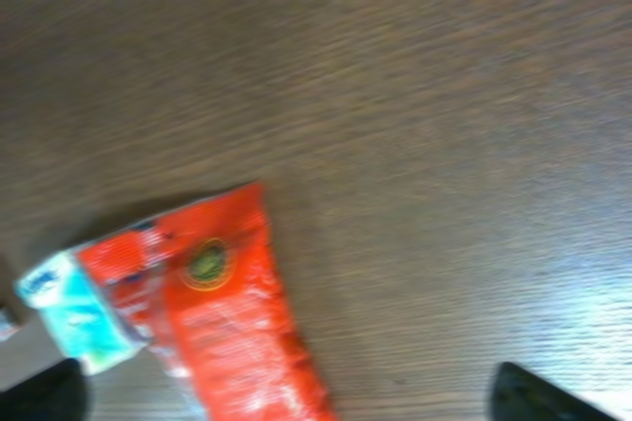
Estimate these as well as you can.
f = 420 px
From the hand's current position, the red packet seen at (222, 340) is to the left.
